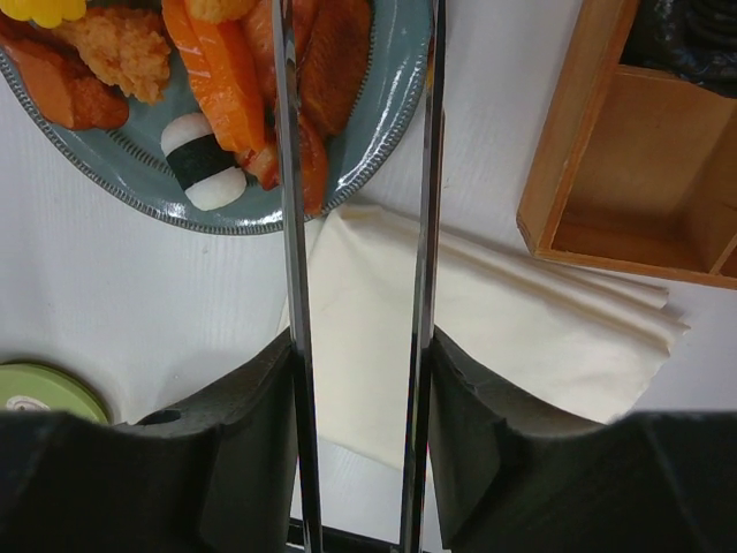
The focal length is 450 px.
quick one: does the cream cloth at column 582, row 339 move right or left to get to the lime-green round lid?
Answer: left
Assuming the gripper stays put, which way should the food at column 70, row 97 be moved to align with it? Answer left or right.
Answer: right
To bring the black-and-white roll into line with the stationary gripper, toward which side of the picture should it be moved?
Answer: right
